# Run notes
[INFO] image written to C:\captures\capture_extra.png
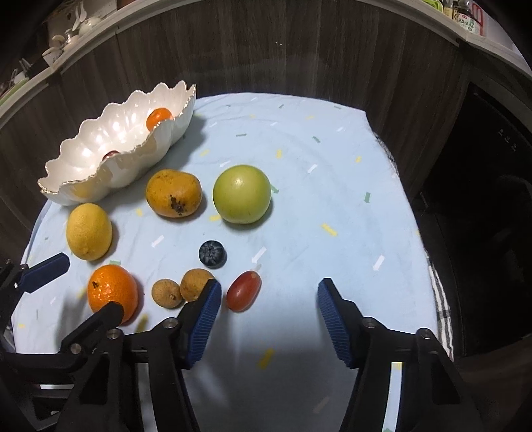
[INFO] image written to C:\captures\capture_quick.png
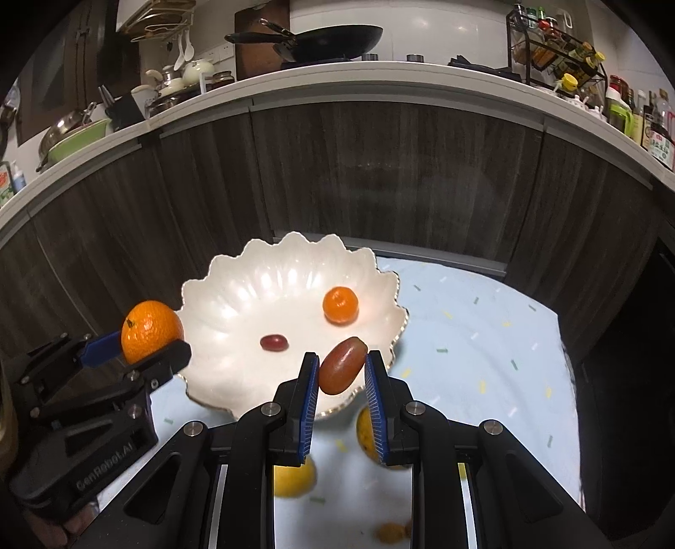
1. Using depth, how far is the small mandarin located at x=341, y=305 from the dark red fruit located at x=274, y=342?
3.6 in
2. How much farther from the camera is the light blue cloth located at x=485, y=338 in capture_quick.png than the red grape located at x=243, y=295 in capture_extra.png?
6.9 in
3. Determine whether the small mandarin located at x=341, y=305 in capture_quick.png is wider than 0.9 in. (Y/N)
Y
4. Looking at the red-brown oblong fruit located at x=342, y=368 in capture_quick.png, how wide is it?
0.6 in
